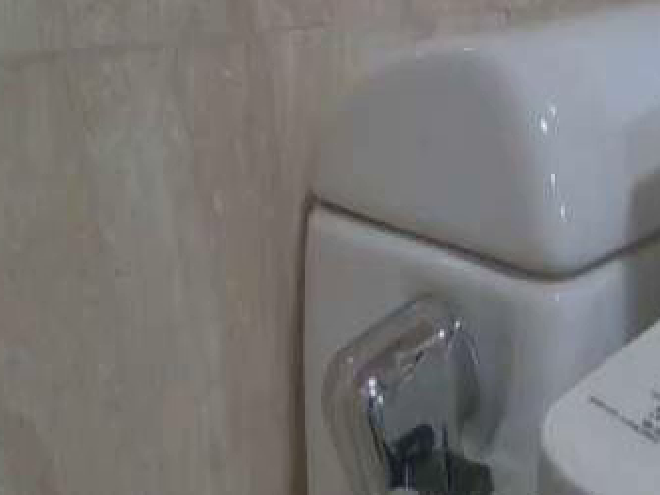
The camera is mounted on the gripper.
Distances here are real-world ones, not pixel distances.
Distance, the spot at (605, 254) to the spot at (411, 272)?
Answer:
Somewhere around 0.083 metres.
Give me the range from the camera to the spot at (236, 123).
Answer:
0.351 metres or so.
Depth estimate for the spot at (567, 319), please.
Answer:
Around 0.232 metres.
Is the spot at (605, 254) more remote from the camera than the spot at (292, 442)?
Answer:
no
what is distance between the spot at (292, 442) and the spot at (417, 0)
Answer:
Best guess: 0.225 metres.
Say the depth of the spot at (411, 272).
Answer:
Somewhere near 0.283 metres.
More than 0.2 metres between the camera and the spot at (417, 0)?
Answer:
yes
